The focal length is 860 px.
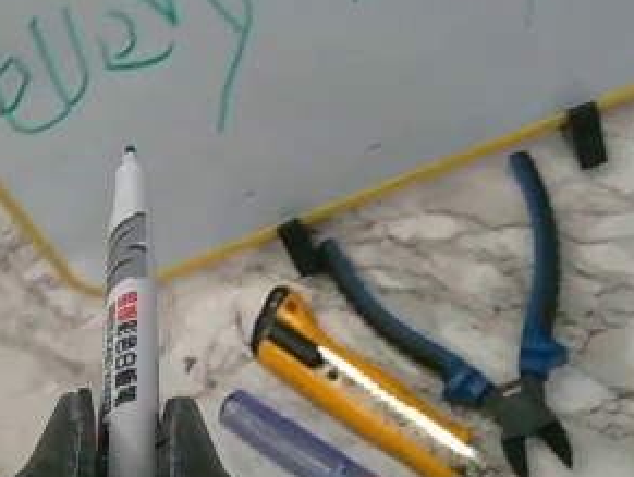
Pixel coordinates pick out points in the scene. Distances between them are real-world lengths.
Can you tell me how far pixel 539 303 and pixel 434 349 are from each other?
0.160 ft

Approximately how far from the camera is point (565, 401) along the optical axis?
1.275 feet

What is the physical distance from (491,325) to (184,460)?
1.040ft

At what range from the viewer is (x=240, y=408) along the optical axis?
1.345 ft

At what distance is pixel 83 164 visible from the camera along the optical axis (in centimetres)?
39.7

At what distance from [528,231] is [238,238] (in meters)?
0.14

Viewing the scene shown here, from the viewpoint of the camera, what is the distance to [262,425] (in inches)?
15.87

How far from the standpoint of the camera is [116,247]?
0.569 ft

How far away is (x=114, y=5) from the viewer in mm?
351

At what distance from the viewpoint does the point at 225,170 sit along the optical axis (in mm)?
412

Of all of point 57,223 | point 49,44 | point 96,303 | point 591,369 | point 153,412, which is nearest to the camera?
point 153,412

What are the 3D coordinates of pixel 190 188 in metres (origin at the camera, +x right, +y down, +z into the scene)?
(-0.062, -0.024, 0.415)

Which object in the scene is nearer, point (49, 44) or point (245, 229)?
point (49, 44)

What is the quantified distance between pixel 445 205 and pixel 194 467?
0.35 meters

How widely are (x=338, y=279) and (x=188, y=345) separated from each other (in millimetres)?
90

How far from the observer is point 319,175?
1.379 ft

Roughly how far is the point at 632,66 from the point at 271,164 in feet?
0.54

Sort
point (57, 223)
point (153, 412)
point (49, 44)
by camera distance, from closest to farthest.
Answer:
point (153, 412), point (49, 44), point (57, 223)

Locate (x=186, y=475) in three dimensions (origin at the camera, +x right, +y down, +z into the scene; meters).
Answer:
(-0.016, 0.030, 0.104)

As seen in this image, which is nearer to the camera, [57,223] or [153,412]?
[153,412]

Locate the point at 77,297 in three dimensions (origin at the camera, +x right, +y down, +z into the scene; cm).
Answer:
(-13.9, 3.4, 48.2)

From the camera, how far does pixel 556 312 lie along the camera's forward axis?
0.39m

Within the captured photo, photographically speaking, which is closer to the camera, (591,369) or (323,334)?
(591,369)
